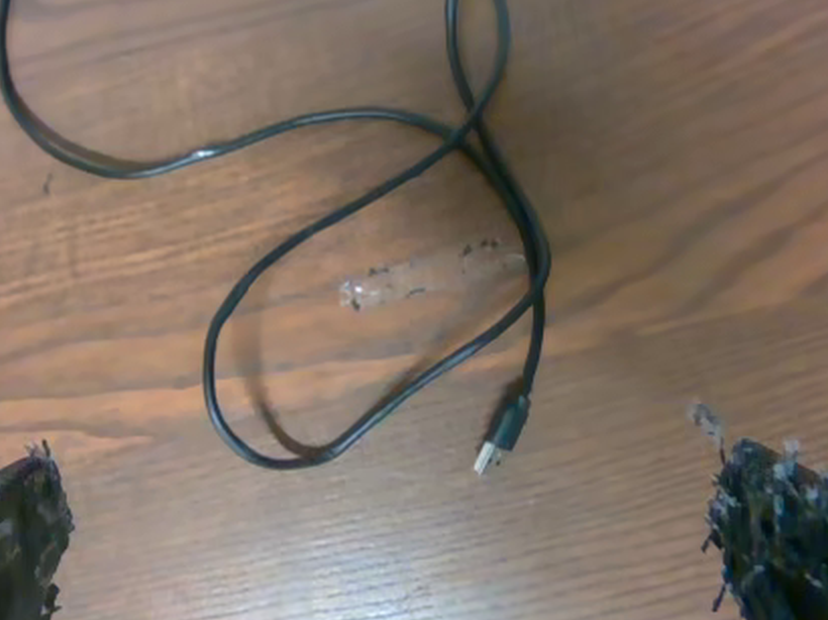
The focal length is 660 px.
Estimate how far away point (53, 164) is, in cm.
33.1
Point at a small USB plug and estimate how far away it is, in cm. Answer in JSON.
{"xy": [513, 410], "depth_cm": 26.6}
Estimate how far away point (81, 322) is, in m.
0.309
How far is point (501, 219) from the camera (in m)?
0.290
